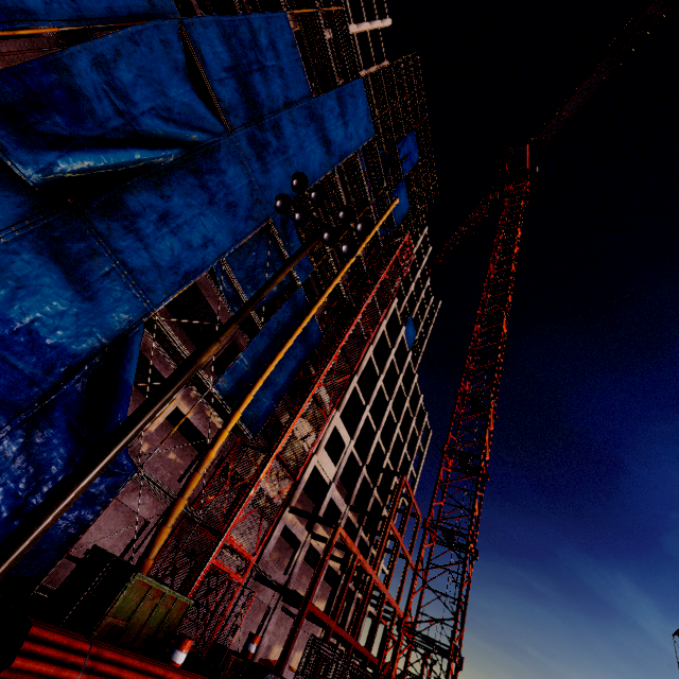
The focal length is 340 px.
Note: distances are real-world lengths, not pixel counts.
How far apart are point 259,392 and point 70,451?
26.6 feet

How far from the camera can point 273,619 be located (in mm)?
21297

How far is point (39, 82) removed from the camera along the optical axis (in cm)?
919

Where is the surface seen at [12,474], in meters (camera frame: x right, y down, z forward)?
(-8.80, 3.64, 9.13)

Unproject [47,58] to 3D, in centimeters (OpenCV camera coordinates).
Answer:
(-804, -772, 934)

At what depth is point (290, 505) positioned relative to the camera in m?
22.4

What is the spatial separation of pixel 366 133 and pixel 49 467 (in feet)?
91.5

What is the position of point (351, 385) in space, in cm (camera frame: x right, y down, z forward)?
(105, 397, 2923)

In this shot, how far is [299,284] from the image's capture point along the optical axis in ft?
65.2

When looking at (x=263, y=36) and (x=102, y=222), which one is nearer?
(x=102, y=222)

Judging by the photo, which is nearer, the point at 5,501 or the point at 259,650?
the point at 5,501

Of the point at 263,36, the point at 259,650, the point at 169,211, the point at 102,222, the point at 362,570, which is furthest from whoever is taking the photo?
the point at 362,570

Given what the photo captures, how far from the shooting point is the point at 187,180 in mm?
13414

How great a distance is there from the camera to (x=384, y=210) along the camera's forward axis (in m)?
29.4

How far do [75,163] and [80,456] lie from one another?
8.73 metres

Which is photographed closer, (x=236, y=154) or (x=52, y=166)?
(x=52, y=166)

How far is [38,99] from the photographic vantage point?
30.1 feet

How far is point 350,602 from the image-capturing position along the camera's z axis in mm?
30766

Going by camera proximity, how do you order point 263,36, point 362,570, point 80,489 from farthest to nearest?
point 362,570, point 263,36, point 80,489

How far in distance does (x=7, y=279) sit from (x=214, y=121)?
9862 millimetres

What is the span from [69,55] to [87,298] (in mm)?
6945

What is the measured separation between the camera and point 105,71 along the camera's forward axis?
1061 cm

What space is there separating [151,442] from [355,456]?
1785 cm
